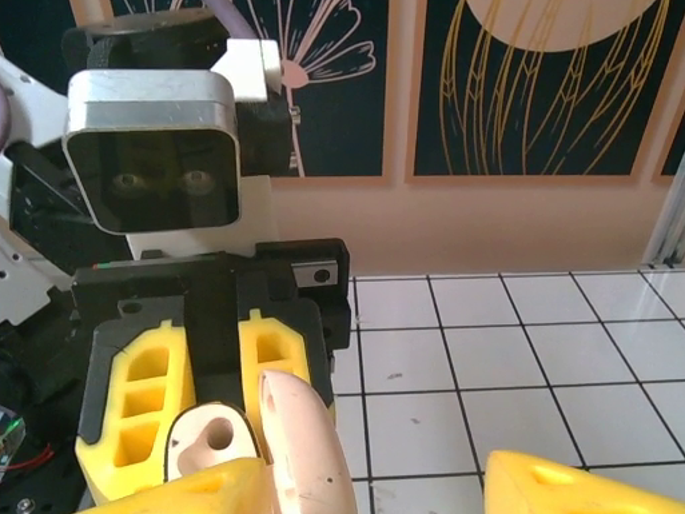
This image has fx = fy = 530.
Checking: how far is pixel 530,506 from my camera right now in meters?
0.066 m

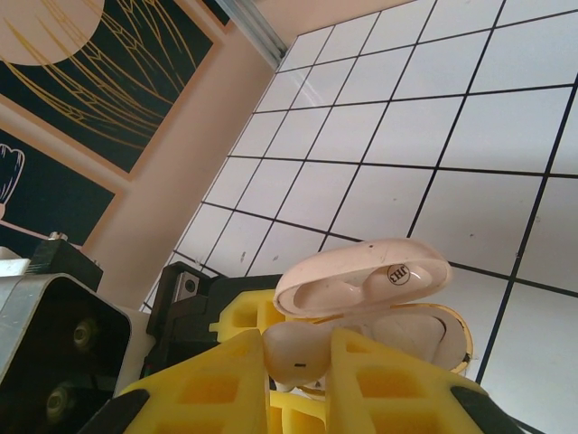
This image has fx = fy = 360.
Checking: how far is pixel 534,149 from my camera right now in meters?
0.326 m

